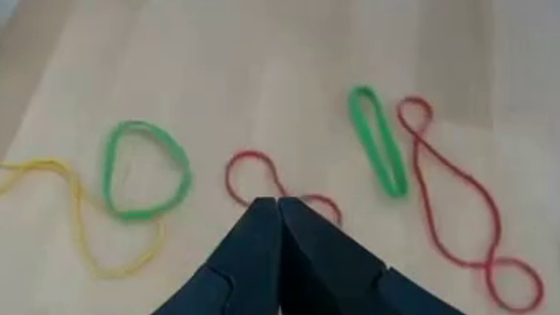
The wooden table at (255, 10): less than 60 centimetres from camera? Yes.
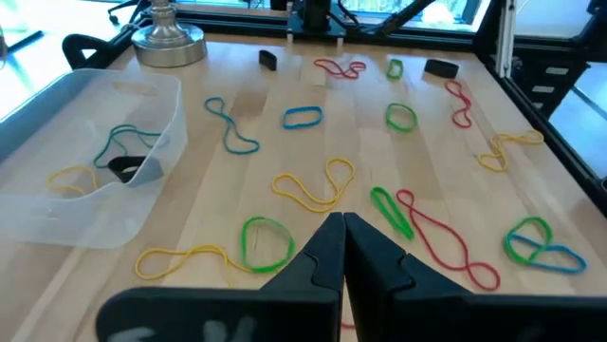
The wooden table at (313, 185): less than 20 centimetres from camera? No.
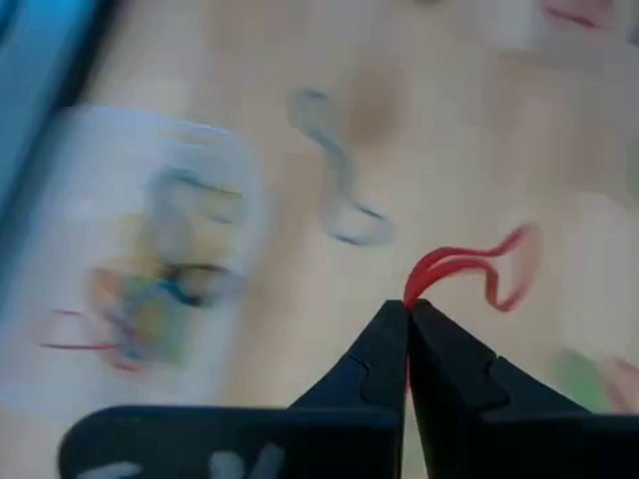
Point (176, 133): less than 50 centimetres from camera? Yes.
